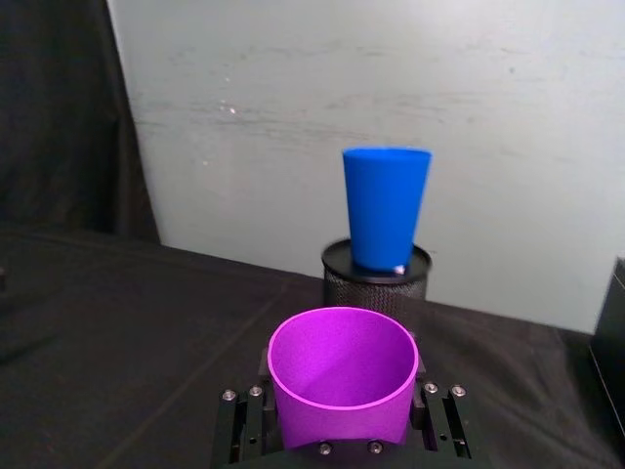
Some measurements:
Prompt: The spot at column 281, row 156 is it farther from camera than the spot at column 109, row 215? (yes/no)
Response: No

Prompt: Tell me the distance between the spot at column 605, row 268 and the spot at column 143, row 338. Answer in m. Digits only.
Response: 0.631

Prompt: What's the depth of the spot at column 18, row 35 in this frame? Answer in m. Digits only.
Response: 0.674

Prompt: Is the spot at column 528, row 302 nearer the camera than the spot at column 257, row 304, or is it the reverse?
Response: spot at column 257, row 304

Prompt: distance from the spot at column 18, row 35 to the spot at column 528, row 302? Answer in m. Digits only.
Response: 0.992

